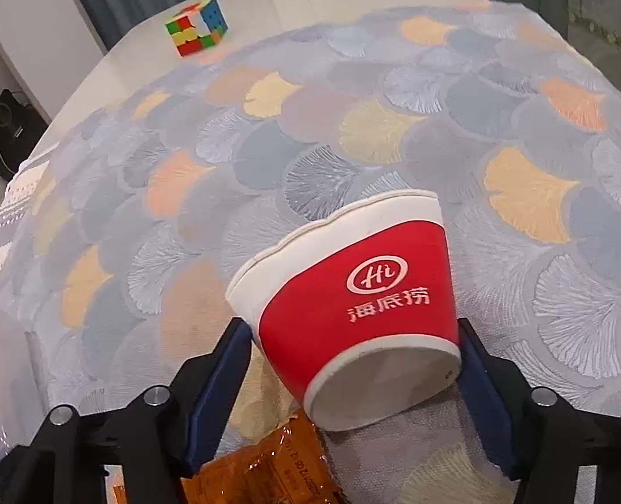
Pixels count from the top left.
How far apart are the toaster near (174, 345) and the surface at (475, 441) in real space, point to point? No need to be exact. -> No toaster in this image.
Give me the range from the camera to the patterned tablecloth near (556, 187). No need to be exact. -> 14 centimeters.
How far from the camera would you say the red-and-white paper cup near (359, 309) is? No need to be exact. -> 10 centimeters.
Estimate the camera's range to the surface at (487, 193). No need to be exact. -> 15 centimeters.
